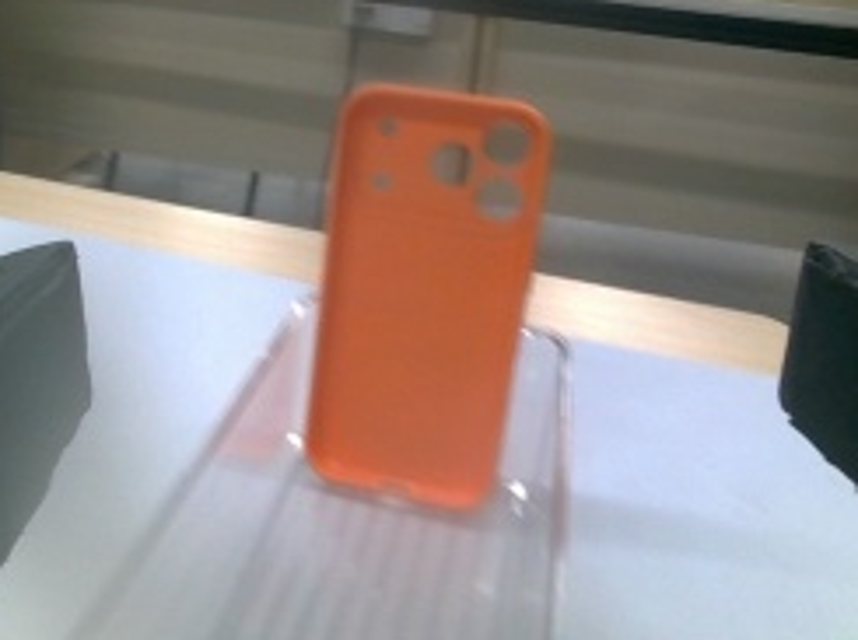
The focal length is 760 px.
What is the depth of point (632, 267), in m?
1.835
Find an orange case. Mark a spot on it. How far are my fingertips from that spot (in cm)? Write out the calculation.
Where the fingertips would meet: pixel (426, 263), depth ~ 11.2 cm
Orange case: pixel (443, 152), depth ~ 27.1 cm
Forward = object depth - fingertip depth = 27.1 - 11.2 = 15.9 cm
Right of the fingertips ~ 1.9 cm
Down from the fingertips ~ -3.0 cm
Total distance = sqrt(forward**2 + right**2 + down**2) = sqrt(15.9**2 + 1.9**2 + (-3.0)**2) = 16.3 cm
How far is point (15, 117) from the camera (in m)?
1.728
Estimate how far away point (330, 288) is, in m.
0.288
